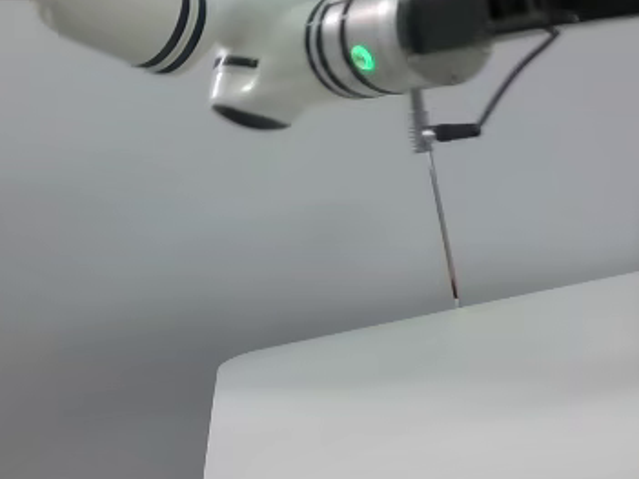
Operator: From the camera, how far is the point at (395, 412)? Round it.
Robot: The distance from the camera to the point at (395, 412) comes out to 69 cm.
Operator: From the camera, how far is the point at (131, 405)? Round it.
Robot: The distance from the camera to the point at (131, 405) comes out to 89 cm.
Operator: From the camera, how far is the point at (173, 288)? Round it.
Robot: The distance from the camera to the point at (173, 288) comes out to 87 cm.
Operator: From the camera, how far is the point at (223, 297)? Round it.
Robot: The distance from the camera to the point at (223, 297) comes out to 87 cm.
Operator: From the camera, how far is the point at (6, 285)? Round it.
Robot: The distance from the camera to the point at (6, 285) comes out to 86 cm.
Operator: From the camera, how far is the point at (235, 445)? Round it.
Robot: The distance from the camera to the point at (235, 445) comes out to 69 cm.
